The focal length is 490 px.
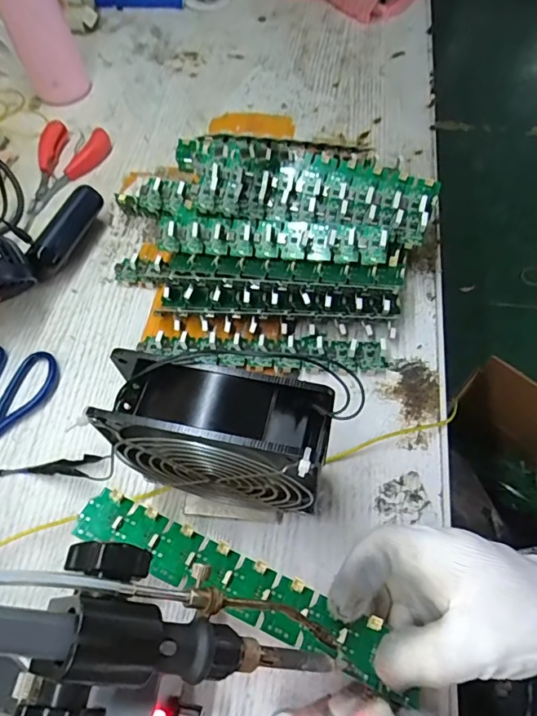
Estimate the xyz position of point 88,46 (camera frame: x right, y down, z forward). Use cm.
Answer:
(-21.9, -37.9, 63.2)

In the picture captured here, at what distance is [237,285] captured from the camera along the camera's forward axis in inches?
15.69

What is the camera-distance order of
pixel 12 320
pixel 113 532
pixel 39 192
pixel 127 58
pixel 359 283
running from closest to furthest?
pixel 113 532 → pixel 359 283 → pixel 12 320 → pixel 39 192 → pixel 127 58

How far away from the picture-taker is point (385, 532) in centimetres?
24.9

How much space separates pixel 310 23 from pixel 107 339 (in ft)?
1.63

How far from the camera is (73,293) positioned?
1.456 ft

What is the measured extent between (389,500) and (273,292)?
0.595 ft

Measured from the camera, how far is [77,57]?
572 mm

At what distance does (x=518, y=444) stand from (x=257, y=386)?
812mm

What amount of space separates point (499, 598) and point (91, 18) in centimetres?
77.2

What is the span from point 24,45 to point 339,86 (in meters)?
0.33

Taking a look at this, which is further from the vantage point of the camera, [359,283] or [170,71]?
[170,71]

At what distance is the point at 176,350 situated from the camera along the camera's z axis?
396mm

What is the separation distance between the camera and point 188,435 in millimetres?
229

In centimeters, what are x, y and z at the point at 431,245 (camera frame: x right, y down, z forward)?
(14.9, -10.1, 44.6)

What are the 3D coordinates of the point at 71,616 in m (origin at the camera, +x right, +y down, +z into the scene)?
(-0.067, 0.089, 0.164)

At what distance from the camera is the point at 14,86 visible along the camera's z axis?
0.60 meters

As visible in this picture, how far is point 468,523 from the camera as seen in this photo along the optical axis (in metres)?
0.80

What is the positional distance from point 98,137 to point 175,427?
41.9cm

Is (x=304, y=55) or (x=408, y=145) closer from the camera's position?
(x=408, y=145)

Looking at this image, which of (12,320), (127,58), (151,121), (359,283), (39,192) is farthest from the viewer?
(127,58)

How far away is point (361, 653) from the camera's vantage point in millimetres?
239

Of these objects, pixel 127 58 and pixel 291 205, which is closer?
pixel 291 205
